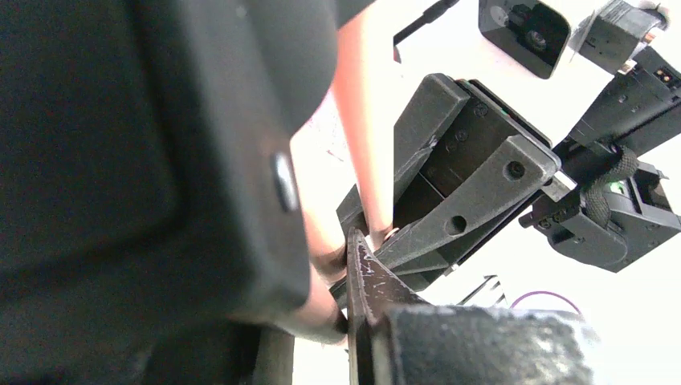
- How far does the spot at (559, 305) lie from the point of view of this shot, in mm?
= 682
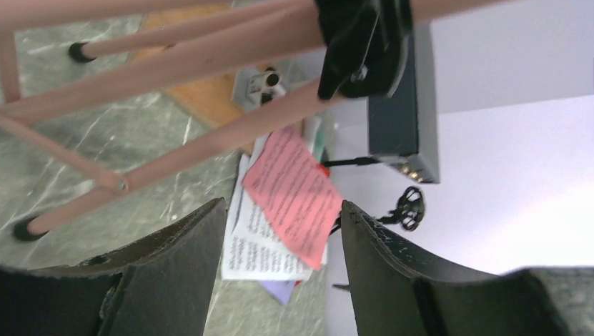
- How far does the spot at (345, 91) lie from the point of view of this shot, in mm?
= 117
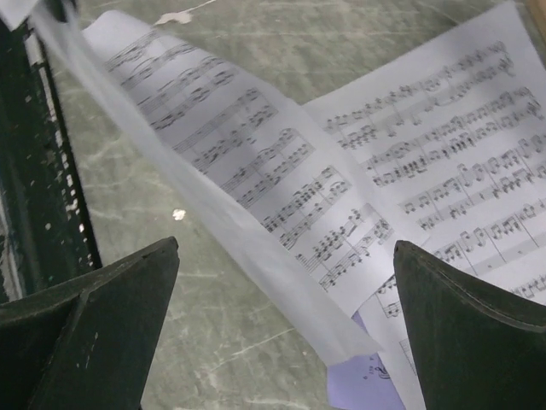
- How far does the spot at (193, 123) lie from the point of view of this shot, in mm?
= 300
